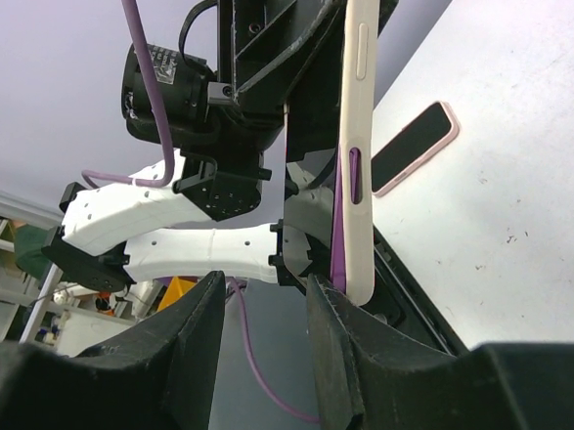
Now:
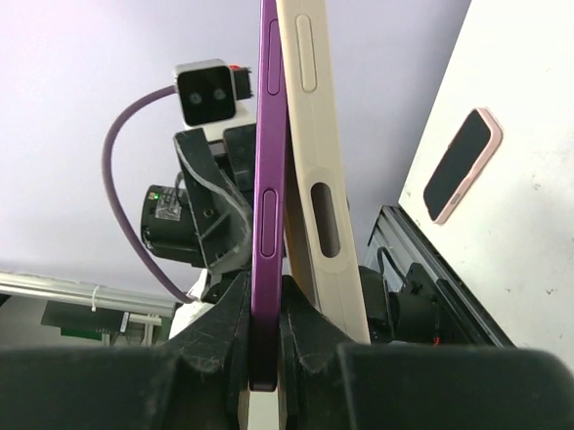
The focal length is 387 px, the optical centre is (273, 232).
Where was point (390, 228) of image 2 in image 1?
hidden
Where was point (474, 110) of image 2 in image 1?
[437, 103]
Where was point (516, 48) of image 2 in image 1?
[487, 59]
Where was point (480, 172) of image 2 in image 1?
[430, 158]
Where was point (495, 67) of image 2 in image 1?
[463, 70]
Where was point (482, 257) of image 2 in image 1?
[417, 231]
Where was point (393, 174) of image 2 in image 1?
hidden
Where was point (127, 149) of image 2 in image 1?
[58, 20]
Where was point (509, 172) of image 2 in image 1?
[459, 164]
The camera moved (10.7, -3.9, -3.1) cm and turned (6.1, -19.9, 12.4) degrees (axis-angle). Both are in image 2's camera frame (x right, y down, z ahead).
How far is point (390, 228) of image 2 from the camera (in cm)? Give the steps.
In image 1: hidden, so can't triangulate
Estimated depth ~ 69.9 cm
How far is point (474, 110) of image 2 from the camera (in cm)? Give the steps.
In image 1: (437, 103)
Lens distortion: small
With the camera's turn undone = (437, 103) rotated by (-6.1, 19.9, -12.4) degrees = (582, 70)
Shift in x = 582 - 474 = 108 px
Pixels from centre = 582 - 273 = 309 px
Depth = (focal length * move right - pixels from centre * move ahead) / shift = (387 * 10.7 - 309 * (-3.1)) / 108 = (4140.9 - (-957.9)) / 108 = 5098.8 / 108 = 47.2 cm
